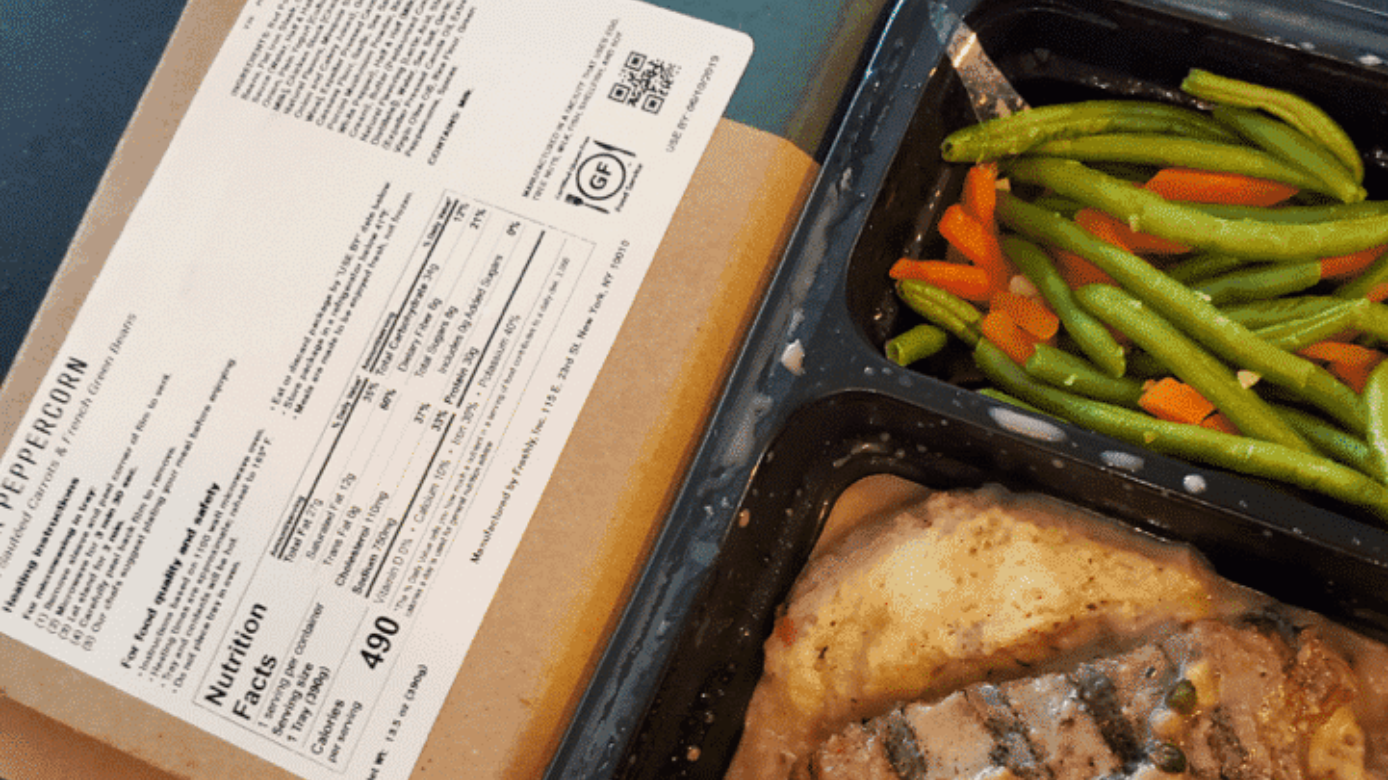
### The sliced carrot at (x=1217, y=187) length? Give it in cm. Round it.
3 cm

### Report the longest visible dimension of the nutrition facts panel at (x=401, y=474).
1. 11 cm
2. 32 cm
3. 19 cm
1

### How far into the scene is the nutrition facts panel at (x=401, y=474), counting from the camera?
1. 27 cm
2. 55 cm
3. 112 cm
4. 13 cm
1

